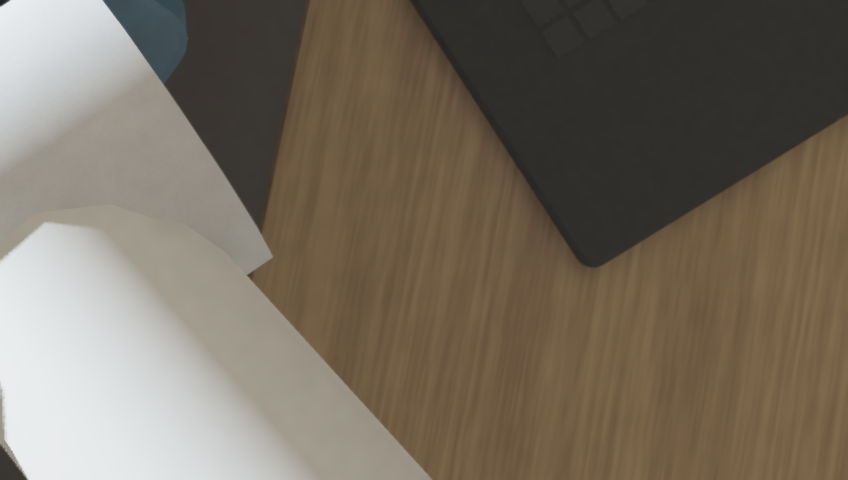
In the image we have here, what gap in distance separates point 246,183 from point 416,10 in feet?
1.73

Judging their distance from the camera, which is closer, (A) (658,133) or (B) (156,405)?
(B) (156,405)

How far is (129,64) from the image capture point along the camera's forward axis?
1.301ft

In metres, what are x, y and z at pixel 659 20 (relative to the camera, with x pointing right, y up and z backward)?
(0.119, 0.111, -0.982)

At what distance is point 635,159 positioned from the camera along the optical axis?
0.97m

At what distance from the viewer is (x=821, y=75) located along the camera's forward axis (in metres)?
0.98

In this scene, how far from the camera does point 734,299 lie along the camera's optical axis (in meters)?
0.97

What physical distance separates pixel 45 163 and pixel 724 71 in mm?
631

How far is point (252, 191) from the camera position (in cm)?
154.3

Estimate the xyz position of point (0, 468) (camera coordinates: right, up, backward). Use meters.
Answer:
(-0.184, -0.100, -0.846)

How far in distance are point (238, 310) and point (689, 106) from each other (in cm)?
61.8

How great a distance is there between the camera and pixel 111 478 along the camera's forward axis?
1.200 feet

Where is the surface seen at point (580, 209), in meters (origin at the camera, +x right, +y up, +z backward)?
(0.078, 0.015, -0.962)

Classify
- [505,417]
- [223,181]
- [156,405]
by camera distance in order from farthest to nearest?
[505,417]
[223,181]
[156,405]

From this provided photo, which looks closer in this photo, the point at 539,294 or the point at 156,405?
the point at 156,405

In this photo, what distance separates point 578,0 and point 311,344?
0.721 ft

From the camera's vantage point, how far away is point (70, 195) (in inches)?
15.48

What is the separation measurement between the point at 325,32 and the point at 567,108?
0.427 feet

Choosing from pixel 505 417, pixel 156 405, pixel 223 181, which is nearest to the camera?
pixel 156 405

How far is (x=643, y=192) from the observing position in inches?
37.96

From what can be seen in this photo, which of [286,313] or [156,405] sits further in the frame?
[286,313]

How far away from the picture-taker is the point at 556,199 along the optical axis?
3.160 feet

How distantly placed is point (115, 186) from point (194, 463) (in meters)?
0.07
